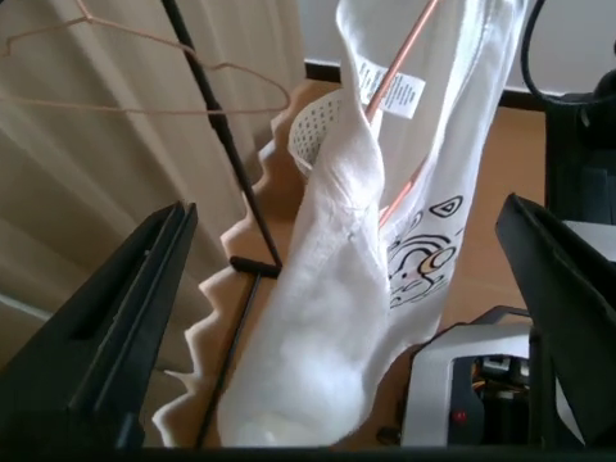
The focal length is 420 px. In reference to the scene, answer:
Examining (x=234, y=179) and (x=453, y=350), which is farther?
(x=234, y=179)

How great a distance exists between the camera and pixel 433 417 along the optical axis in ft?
3.37

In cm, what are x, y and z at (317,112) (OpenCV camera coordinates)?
(3.2, -42.0, 147.8)

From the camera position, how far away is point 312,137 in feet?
5.00

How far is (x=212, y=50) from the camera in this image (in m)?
1.10

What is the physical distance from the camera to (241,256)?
154.3 cm

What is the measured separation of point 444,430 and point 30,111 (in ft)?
3.53

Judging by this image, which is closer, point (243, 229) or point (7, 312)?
point (7, 312)

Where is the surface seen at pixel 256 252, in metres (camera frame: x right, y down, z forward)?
(-0.192, 0.076, 1.542)

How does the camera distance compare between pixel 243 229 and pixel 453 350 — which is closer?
pixel 453 350

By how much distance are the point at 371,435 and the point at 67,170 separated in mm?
1025

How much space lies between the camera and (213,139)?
1.20 metres

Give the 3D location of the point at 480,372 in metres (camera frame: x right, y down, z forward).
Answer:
(0.459, 0.378, 1.109)

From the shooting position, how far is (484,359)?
1121 millimetres

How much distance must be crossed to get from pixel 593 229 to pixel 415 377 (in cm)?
67.8

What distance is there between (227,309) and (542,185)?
121.8 centimetres

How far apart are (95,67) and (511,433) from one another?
1.21 m

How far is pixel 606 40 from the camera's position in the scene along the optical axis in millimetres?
1399

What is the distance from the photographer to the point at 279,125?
1783mm

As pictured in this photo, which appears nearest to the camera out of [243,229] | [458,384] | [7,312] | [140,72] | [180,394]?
[7,312]

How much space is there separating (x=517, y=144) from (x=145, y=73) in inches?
54.07

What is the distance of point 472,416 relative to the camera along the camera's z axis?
1044 mm

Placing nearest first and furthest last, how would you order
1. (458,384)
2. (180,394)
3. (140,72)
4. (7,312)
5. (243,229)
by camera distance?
1. (7,312)
2. (140,72)
3. (458,384)
4. (180,394)
5. (243,229)
